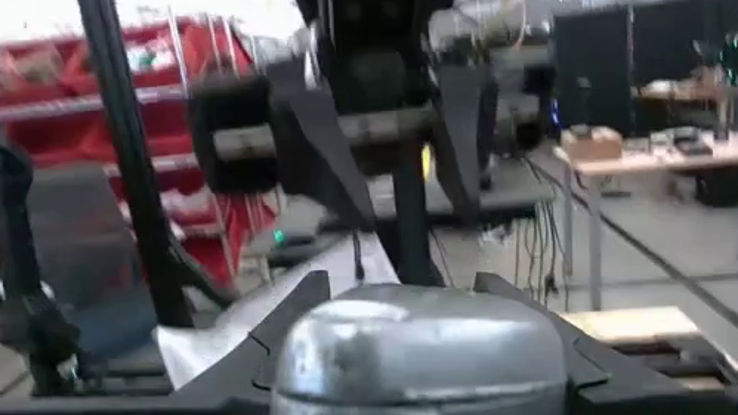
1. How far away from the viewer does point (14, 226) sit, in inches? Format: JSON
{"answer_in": 27.5}
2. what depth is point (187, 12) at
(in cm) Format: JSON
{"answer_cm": 221.1}
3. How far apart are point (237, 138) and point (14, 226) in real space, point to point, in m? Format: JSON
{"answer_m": 0.657}
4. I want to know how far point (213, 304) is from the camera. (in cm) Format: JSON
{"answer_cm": 68.4}
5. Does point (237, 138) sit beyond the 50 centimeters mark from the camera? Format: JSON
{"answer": false}
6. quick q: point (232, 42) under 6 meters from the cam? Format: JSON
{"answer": true}
